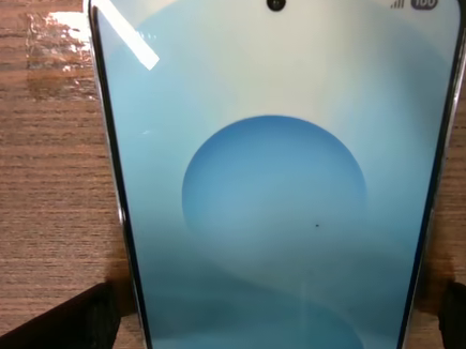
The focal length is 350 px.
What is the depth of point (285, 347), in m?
0.100
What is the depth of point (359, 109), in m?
0.075
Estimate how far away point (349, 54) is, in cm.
7.2
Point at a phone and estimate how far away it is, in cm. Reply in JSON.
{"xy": [279, 86], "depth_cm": 7.3}
